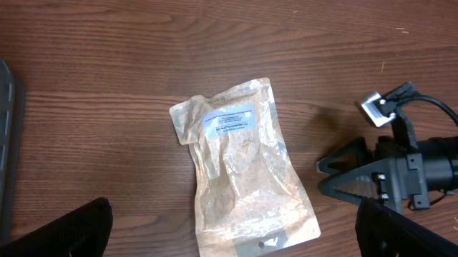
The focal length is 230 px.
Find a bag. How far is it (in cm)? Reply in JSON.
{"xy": [256, 218], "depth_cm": 29.7}
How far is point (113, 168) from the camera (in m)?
0.30
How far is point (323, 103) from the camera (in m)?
0.37
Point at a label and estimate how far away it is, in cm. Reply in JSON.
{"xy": [230, 120], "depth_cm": 30.6}
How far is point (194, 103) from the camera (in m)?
0.32
